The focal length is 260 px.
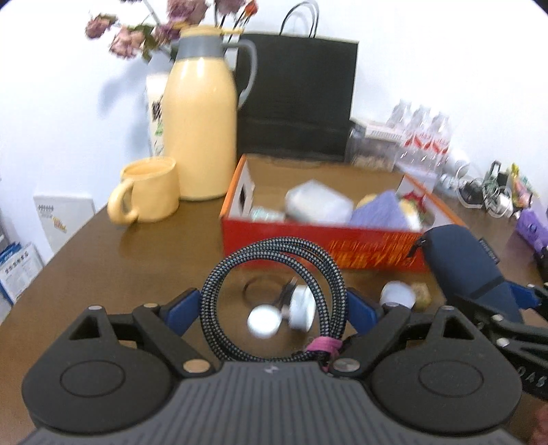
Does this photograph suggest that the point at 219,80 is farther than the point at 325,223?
Yes

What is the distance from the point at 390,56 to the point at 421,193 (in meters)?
0.392

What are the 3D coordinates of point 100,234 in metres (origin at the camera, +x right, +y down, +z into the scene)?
(-0.271, 0.009, 0.338)

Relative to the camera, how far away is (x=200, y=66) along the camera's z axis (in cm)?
34.6

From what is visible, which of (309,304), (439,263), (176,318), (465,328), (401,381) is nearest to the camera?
(401,381)

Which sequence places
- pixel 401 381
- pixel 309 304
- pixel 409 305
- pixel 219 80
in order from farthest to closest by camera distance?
pixel 219 80
pixel 409 305
pixel 309 304
pixel 401 381

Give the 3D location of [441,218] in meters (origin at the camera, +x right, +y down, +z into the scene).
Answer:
(0.269, -0.017, 0.342)

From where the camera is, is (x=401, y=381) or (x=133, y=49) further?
(x=133, y=49)

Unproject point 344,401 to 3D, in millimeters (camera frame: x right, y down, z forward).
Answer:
(16, 38, 46)

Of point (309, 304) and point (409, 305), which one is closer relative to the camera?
point (309, 304)

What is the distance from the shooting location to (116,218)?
32.1cm

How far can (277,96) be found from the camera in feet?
1.610

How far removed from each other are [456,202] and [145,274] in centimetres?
73.9

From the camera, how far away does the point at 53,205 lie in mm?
787

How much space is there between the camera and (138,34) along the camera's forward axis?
33.3 centimetres

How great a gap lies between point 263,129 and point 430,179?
41.2cm

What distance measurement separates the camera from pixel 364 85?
55.0 cm

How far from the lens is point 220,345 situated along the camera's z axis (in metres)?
0.125

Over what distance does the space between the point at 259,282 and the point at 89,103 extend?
0.792 m

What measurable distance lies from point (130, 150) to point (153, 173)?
1.233ft

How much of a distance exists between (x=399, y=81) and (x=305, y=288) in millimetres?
614

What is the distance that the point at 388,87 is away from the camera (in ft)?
1.781

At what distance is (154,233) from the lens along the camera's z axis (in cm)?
35.4
